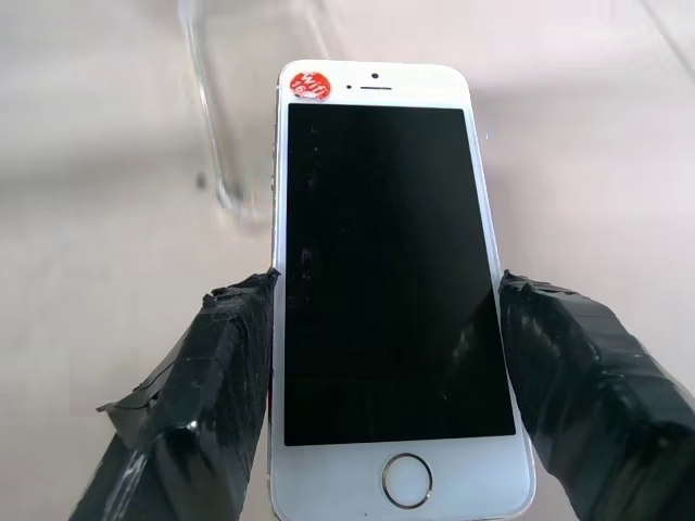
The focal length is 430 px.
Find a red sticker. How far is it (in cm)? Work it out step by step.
Pixel: (308, 81)
Edges: (290, 86), (330, 86)
Apparent size = 330 - 290 = 40 px
Physical size: about 1.2 cm
Distance = focal length * physical size / apparent size = 430 * 1.2 / 40 = 12.9 cm
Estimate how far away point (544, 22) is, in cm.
19.1
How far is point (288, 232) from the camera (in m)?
0.11
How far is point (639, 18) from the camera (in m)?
0.19
